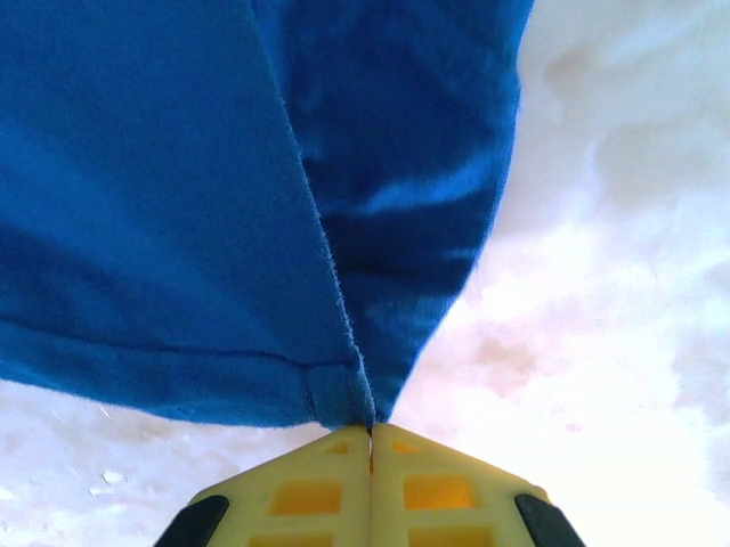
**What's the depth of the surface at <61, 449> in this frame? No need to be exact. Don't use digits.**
seventeen centimetres

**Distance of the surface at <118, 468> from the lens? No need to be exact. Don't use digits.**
seventeen centimetres

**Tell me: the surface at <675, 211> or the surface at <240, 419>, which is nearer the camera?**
the surface at <675, 211>

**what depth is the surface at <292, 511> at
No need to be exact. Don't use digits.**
seven centimetres

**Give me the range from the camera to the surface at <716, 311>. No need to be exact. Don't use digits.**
thirteen centimetres

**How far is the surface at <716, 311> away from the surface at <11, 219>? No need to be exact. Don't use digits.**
twenty-one centimetres

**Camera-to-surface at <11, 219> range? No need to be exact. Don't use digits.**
twelve centimetres

